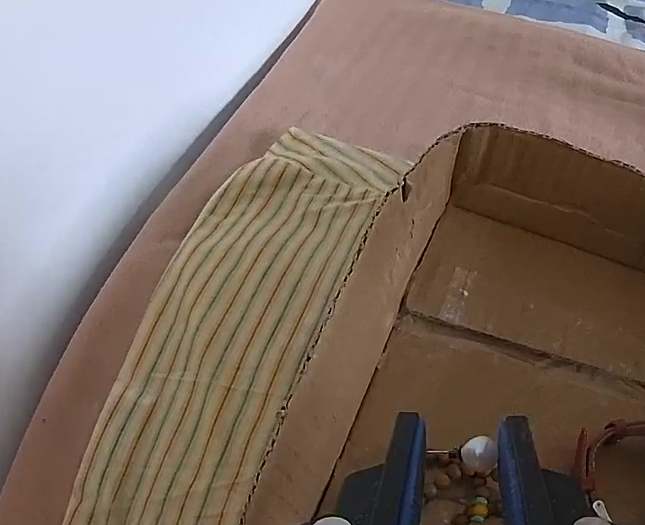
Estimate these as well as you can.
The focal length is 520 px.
Measure the point at (x=28, y=399) to the point at (x=156, y=284), straight line. [meters]
0.109
What's the depth to the point at (x=156, y=284)? [meters]
0.288
How far would I have to move to get from the point at (x=385, y=278) to the point at (x=49, y=127) in a straight line? [meters]
0.199
Is the point at (x=385, y=278) more distant from the camera than 0.096 m?
Yes
I want to know how far the point at (x=71, y=35) is from the camera. [meters]
0.241
Estimate the real-world distance between the point at (x=427, y=342) and the point at (x=376, y=259). [meters]
0.052
